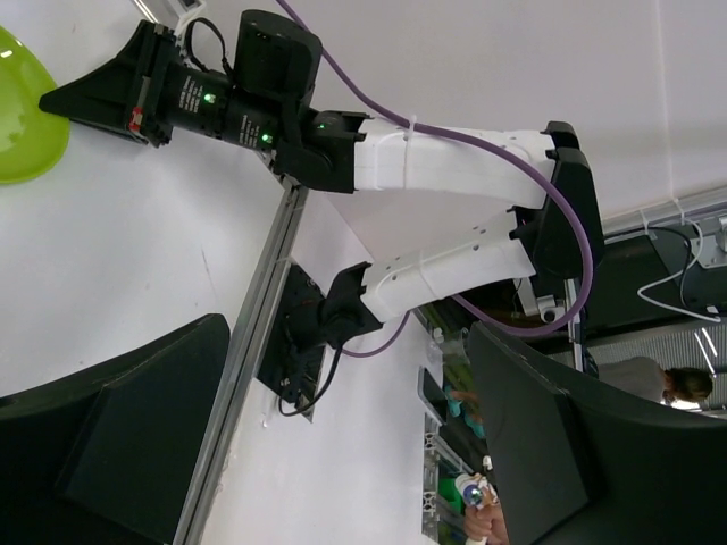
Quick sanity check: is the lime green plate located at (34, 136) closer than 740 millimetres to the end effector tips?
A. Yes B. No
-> A
